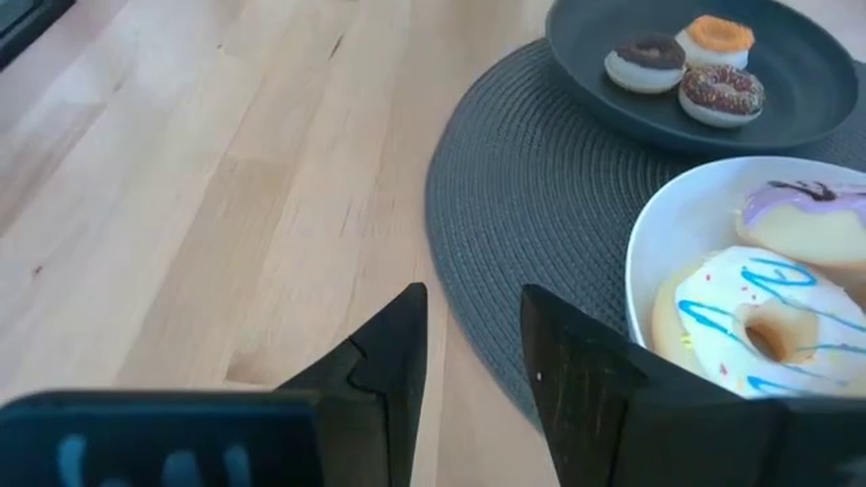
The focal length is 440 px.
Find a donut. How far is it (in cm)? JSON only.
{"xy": [644, 65], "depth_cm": 27.4}
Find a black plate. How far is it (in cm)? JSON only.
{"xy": [801, 65], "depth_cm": 29.0}
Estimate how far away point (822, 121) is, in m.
0.26
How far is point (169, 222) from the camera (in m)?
0.23
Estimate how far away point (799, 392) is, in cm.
15.2
